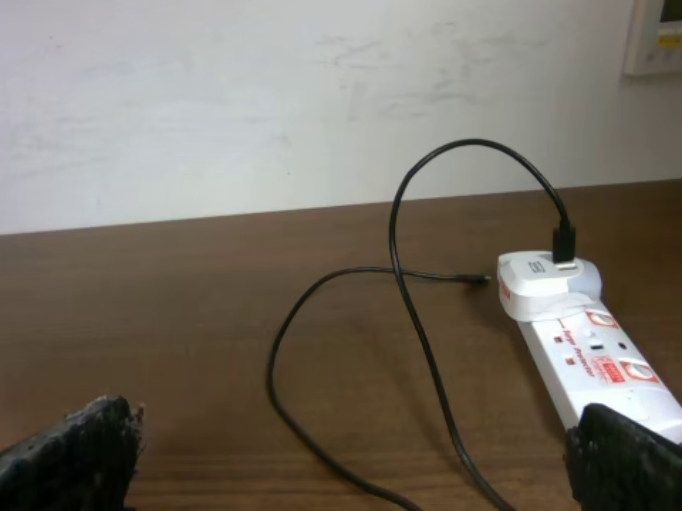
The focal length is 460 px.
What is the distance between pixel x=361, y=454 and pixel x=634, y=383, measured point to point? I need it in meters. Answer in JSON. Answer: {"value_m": 0.174}
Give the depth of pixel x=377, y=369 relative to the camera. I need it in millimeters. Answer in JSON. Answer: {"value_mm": 353}
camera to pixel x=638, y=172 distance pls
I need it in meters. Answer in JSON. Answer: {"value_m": 0.602}
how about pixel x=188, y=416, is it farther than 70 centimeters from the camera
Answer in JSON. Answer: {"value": false}
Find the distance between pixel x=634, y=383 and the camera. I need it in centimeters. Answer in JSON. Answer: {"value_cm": 27.6}
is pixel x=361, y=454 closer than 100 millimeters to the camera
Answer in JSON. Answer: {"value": false}
